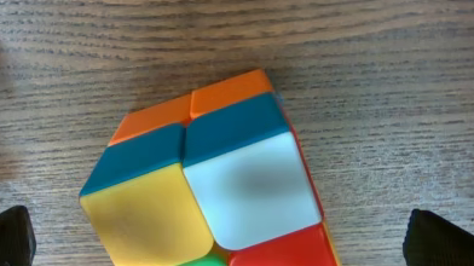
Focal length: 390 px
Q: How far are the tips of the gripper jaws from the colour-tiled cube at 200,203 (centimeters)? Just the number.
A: 1.1
